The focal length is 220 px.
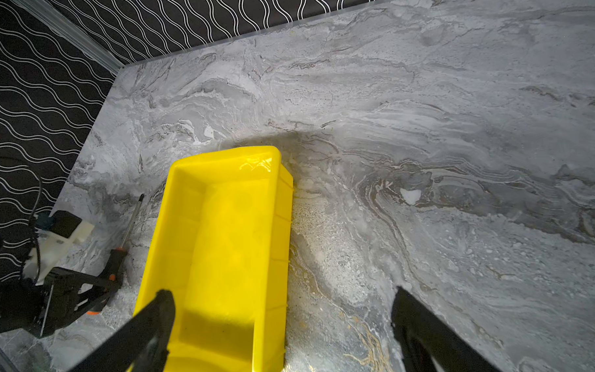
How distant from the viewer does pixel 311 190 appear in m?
0.31

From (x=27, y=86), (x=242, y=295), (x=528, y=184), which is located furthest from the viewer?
(x=27, y=86)

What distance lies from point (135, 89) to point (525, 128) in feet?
2.60

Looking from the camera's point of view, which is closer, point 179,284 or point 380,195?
point 380,195

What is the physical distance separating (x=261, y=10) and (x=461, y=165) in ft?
1.53

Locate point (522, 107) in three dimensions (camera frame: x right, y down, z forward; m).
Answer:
(0.245, -0.081, 0.252)

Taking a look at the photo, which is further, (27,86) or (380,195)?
(27,86)

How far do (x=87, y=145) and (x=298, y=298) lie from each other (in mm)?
709

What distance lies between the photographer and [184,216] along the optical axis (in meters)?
0.32

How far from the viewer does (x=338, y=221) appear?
0.933 ft

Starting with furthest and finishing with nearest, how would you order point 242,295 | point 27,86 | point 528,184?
point 27,86
point 242,295
point 528,184

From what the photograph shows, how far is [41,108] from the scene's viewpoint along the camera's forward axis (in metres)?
0.56

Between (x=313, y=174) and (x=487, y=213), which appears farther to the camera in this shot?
(x=313, y=174)

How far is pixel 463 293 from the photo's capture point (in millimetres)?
224

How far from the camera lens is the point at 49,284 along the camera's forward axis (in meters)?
0.28

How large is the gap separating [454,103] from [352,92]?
0.13 meters

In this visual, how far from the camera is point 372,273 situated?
10.03 inches

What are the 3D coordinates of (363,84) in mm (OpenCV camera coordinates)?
(97, -143, 330)

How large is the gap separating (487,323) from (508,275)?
0.04 meters

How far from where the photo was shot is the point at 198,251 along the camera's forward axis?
1.109 feet

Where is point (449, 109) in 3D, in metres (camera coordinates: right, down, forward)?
(0.186, -0.088, 0.277)

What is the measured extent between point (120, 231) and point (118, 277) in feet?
0.28

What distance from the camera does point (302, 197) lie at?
0.31 meters
